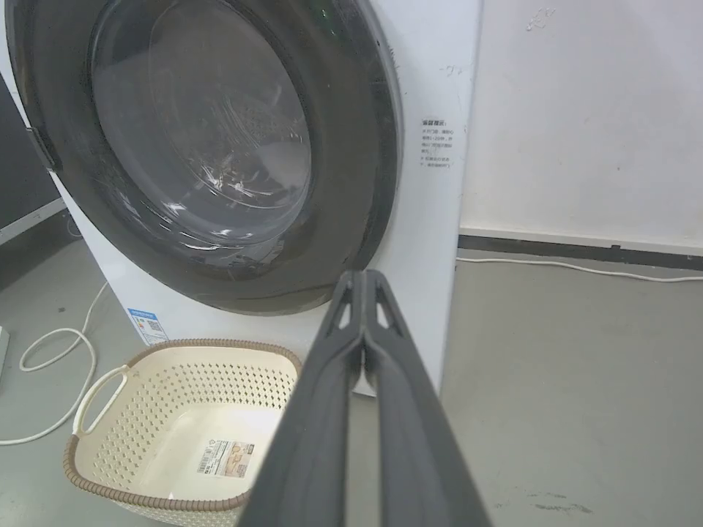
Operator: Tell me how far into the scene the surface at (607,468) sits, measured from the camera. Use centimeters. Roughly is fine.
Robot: 53
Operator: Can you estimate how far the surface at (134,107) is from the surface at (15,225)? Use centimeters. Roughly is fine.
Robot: 90
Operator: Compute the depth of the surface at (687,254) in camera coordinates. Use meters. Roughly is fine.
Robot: 0.83
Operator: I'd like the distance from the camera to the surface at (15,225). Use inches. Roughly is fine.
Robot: 40
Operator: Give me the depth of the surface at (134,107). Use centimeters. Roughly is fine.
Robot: 46
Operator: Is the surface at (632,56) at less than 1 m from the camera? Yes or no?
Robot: yes
